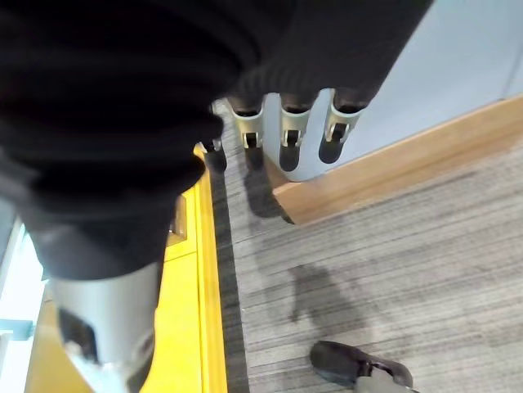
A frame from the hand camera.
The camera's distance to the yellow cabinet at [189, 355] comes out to 39.1 cm.
